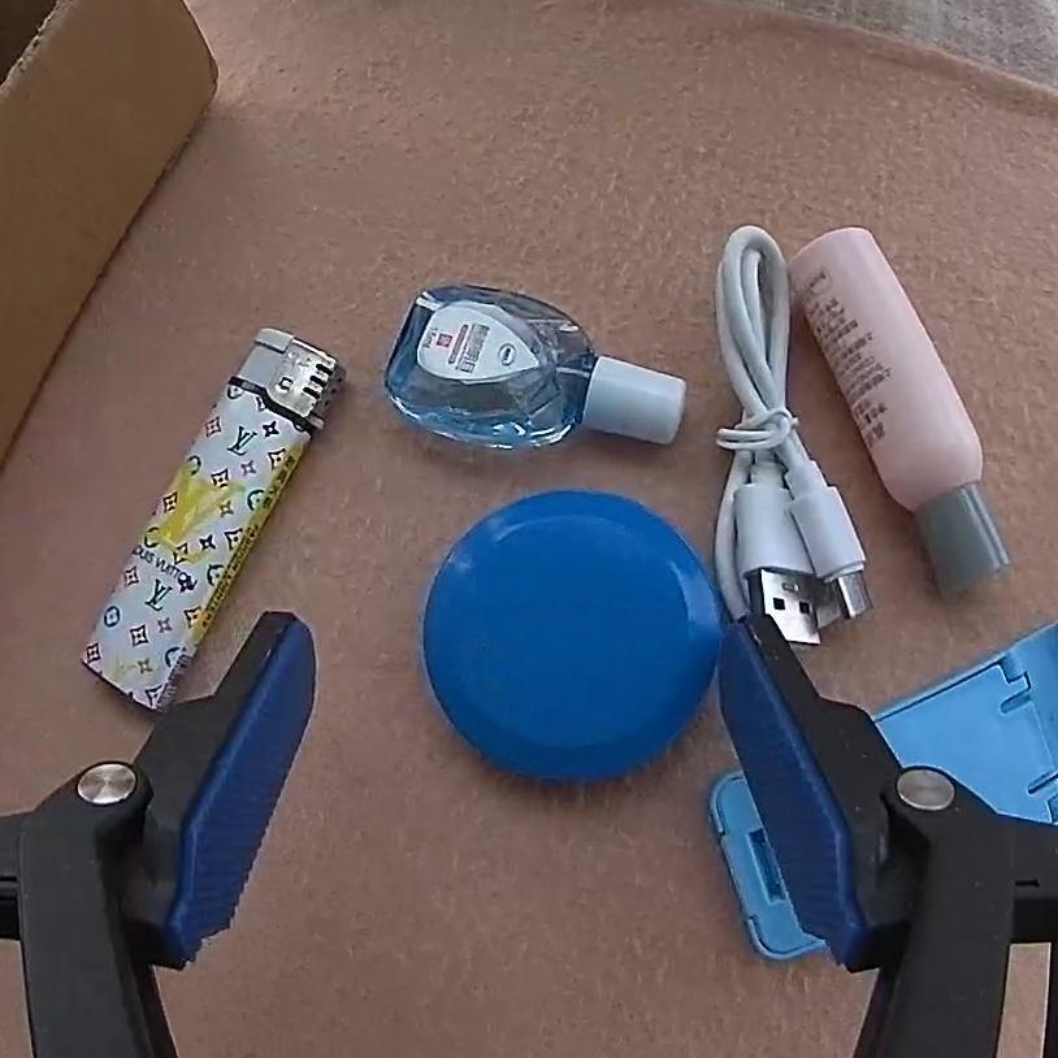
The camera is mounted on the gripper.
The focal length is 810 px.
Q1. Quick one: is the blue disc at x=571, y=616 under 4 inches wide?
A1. yes

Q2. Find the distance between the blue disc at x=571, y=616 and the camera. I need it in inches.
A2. 4.9 inches.

